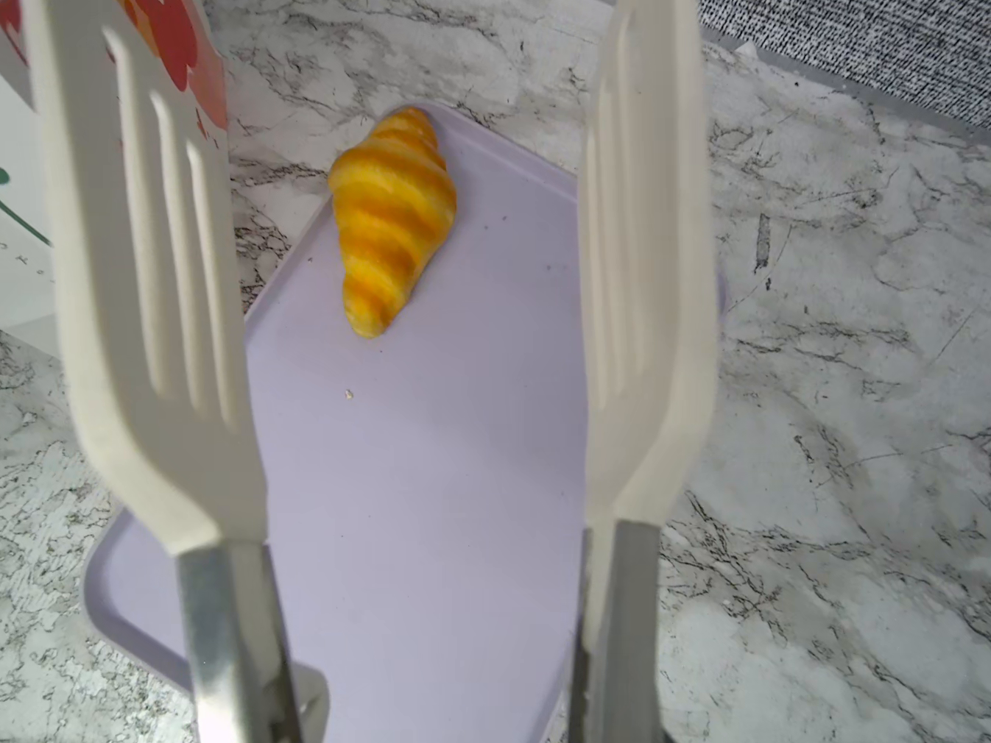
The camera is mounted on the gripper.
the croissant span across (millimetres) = 74
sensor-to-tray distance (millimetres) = 299
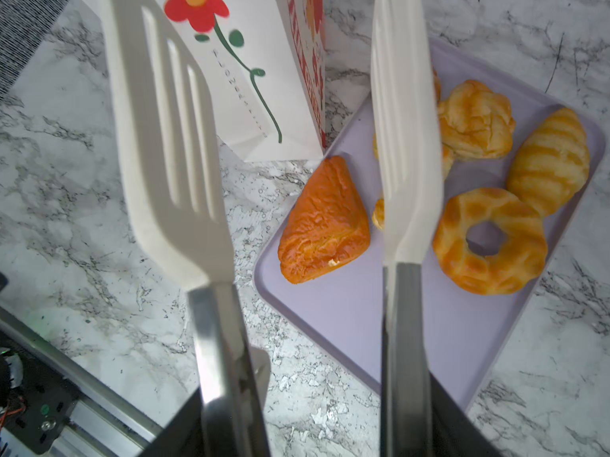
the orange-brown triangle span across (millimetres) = 95
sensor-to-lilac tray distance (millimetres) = 302
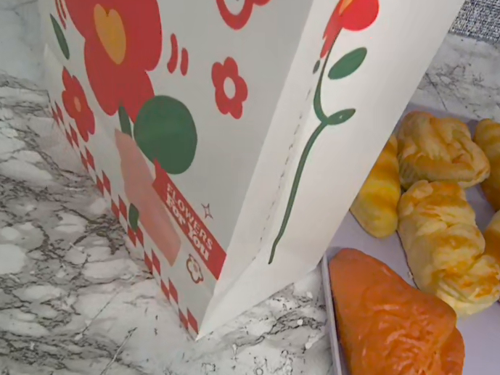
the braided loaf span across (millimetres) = 59
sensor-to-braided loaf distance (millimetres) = 373
